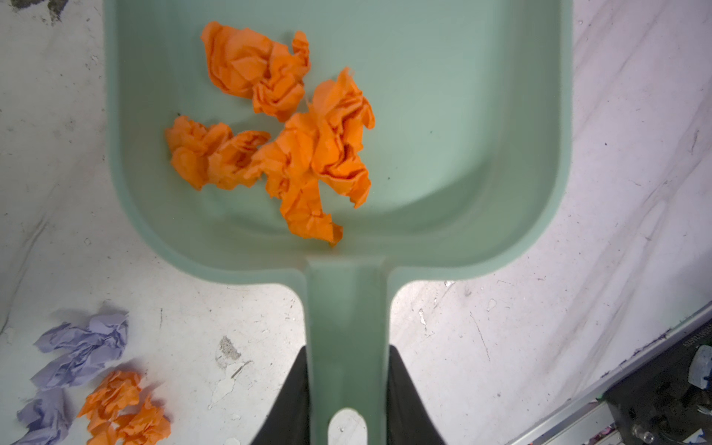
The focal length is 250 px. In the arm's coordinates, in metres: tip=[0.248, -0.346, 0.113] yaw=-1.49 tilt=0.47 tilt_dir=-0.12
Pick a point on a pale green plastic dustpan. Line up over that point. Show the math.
Pale green plastic dustpan: at (461, 68)
Spot straight below the gripper: (347, 364)
Offset right in the image ≈ 0.045 m
Offset up in the image ≈ 0.107 m
Image right, in the arm's axes = (cos(yaw), sin(yaw)) = (cos(-1.49), sin(-1.49)) = (0.081, -0.997)
Image up, in the arm's axes = (-sin(yaw), cos(yaw)) = (0.997, 0.081)
Move = offset right × image right + offset up × image up = 0.045 × (0.081, -0.997) + 0.107 × (0.997, 0.081) = (0.110, -0.036) m
New position = tip + move = (0.248, -0.346) + (0.110, -0.036) = (0.358, -0.382) m
Length of the move = √(0.110² + (-0.036)²) = 0.116 m
Lined up before the move (within 0.02 m)? 0.116 ≥ 0.02, so no
